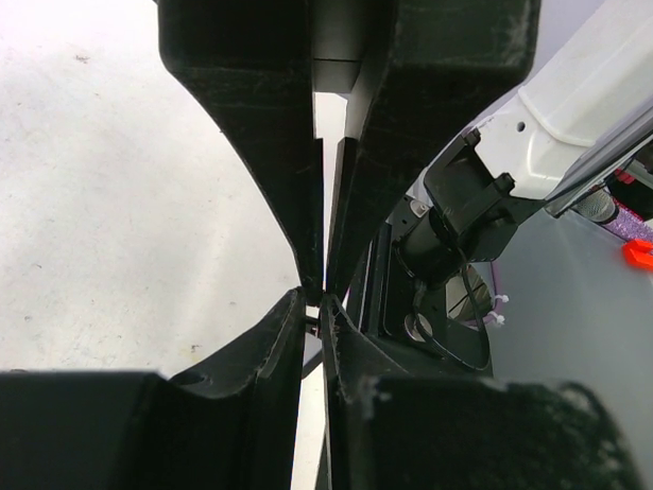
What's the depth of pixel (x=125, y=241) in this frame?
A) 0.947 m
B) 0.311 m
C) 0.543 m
B) 0.311 m
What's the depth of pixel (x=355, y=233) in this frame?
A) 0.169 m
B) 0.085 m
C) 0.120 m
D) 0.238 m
C) 0.120 m
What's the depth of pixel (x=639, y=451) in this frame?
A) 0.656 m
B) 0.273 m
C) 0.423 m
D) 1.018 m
C) 0.423 m
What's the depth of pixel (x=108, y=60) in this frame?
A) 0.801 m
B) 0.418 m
B) 0.418 m
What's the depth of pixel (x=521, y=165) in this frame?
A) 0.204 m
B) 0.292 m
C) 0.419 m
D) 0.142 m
B) 0.292 m
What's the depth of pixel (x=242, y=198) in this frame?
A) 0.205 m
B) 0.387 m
B) 0.387 m
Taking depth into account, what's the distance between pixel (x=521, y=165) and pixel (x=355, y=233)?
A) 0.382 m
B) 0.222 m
B) 0.222 m
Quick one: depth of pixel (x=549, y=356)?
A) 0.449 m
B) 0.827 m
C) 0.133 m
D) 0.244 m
A) 0.449 m
